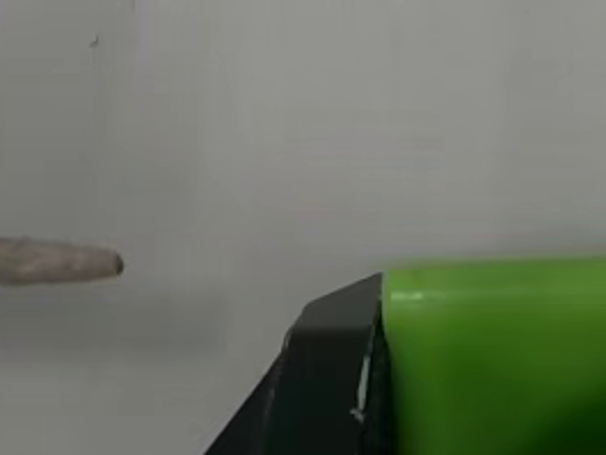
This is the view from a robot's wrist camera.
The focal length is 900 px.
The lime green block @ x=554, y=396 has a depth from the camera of 3.0 inches.
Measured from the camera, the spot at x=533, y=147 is 4.3 inches away.
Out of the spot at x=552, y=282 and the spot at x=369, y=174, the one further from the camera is the spot at x=369, y=174.
